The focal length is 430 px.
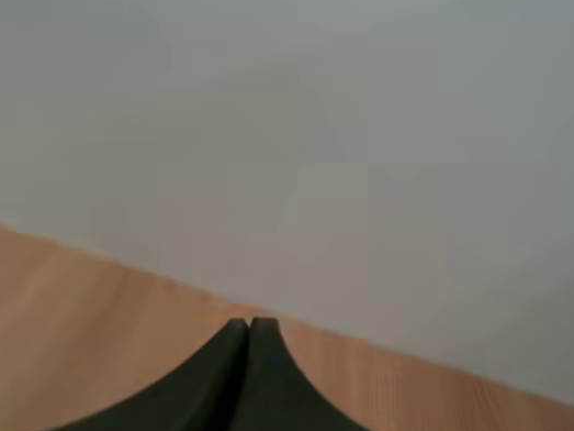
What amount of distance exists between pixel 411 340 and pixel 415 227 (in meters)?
0.158

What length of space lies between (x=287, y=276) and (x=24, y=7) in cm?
33.0

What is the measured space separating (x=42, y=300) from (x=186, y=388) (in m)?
0.440

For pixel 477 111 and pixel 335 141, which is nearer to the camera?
pixel 477 111

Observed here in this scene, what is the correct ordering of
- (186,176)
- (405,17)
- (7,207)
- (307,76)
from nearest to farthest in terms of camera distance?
1. (405,17)
2. (307,76)
3. (186,176)
4. (7,207)

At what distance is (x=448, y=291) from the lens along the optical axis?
0.431 m

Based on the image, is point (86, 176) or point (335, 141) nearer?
point (335, 141)

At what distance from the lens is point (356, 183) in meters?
0.380

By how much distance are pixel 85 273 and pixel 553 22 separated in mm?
497

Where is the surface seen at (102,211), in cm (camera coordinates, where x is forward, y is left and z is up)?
(45.0, 19.3, 0.4)

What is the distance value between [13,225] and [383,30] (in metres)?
0.442

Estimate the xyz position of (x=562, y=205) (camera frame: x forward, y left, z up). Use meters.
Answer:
(0.356, -0.237, 0.009)

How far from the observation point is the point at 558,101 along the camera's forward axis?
1.018ft

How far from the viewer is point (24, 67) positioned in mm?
373

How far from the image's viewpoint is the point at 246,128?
36.9 centimetres

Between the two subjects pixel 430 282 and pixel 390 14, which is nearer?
pixel 390 14

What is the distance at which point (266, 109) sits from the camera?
0.356 meters

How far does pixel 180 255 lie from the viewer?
1.527 feet

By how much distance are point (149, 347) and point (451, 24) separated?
1.286 ft

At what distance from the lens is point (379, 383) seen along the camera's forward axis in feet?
1.530

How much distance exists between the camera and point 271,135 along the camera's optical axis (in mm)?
368

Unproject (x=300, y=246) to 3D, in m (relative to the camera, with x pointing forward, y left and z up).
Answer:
(0.431, -0.013, -0.032)

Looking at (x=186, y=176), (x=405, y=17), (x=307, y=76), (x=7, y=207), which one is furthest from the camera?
(x=7, y=207)
